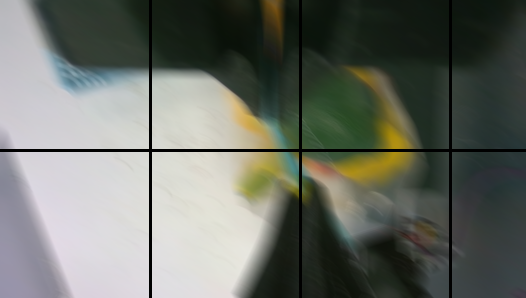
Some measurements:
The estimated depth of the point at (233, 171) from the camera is 48.3 cm.
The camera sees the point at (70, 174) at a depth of 56.6 cm.
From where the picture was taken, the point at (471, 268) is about 44.0 cm away.
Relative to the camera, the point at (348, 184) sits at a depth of 19.3 cm.
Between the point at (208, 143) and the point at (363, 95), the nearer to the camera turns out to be the point at (363, 95).
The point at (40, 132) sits 55.1 cm from the camera.
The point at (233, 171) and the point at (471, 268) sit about 43.1 cm from each other.
